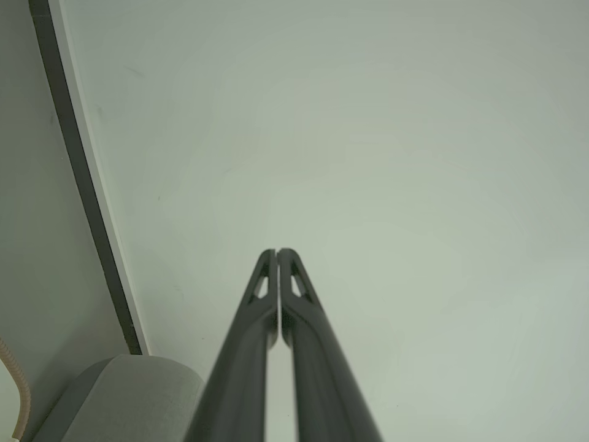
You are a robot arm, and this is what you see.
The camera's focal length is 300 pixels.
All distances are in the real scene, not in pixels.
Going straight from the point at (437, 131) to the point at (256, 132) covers 39.7 cm.
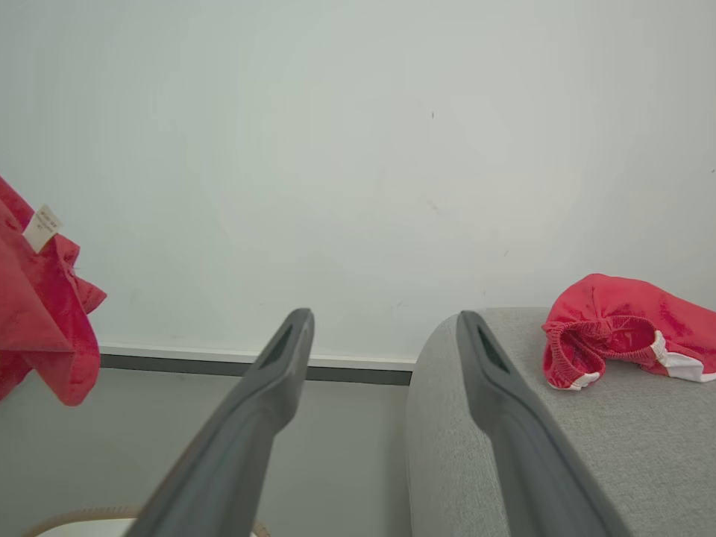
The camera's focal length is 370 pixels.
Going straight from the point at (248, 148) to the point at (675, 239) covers 86.2 cm.
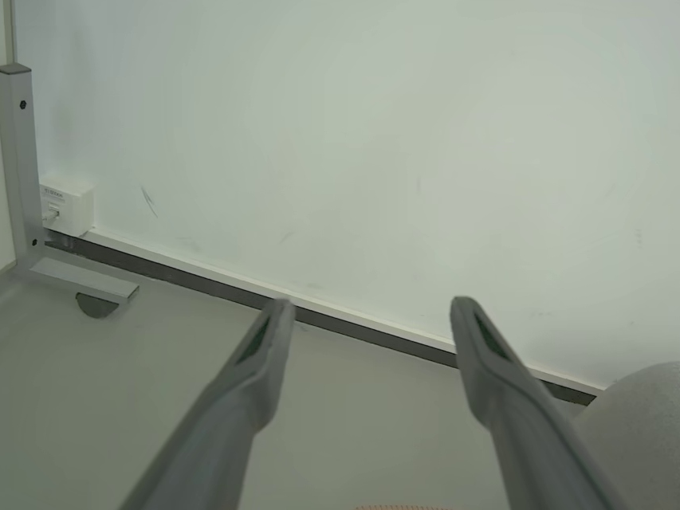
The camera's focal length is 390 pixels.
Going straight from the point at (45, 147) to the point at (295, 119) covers 46.1 cm.
